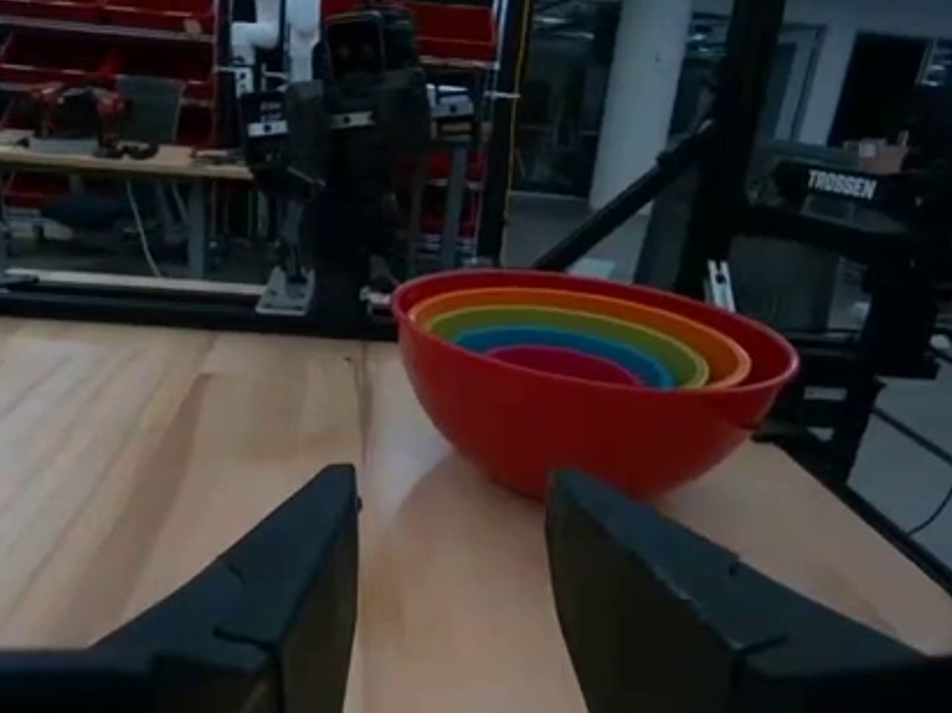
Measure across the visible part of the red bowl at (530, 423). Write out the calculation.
Physical size ≈ 20.6 cm
Edge pixels: (412, 384), (783, 384)
Size in pixels = 783 − 412 = 371 px
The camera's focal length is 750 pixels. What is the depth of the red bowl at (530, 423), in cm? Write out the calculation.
Distance from the camera = focal length × physical size ÷ size in pixels = 750 × 20.6 ÷ 371 = 41.6 cm
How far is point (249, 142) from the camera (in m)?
0.584
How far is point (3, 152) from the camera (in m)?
2.498
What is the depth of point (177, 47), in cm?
345.3
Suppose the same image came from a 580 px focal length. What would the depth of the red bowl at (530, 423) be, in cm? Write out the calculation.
Distance from the camera = focal length × physical size ÷ size in pixels = 580 × 20.6 ÷ 371 = 32.2 cm
